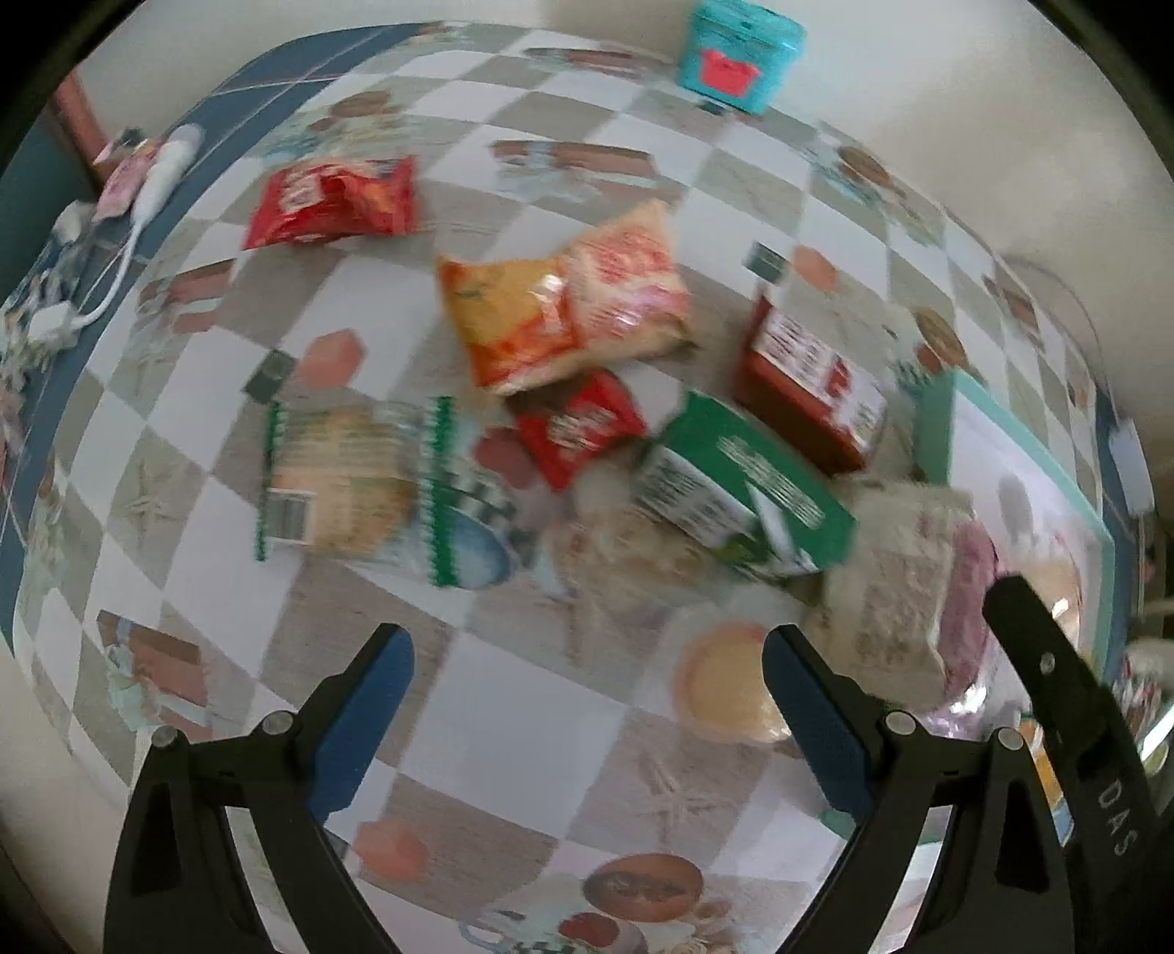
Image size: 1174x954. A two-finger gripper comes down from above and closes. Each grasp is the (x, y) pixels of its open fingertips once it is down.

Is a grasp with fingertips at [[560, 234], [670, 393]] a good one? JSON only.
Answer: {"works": true}

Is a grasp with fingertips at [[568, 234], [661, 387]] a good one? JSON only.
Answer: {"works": true}

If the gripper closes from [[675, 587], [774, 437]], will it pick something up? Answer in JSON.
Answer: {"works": true}

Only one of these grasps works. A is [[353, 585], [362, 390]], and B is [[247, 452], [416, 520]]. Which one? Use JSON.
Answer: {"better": "A", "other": "finger_hits_object"}

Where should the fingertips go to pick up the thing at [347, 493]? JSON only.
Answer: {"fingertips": [[345, 589], [370, 383]]}

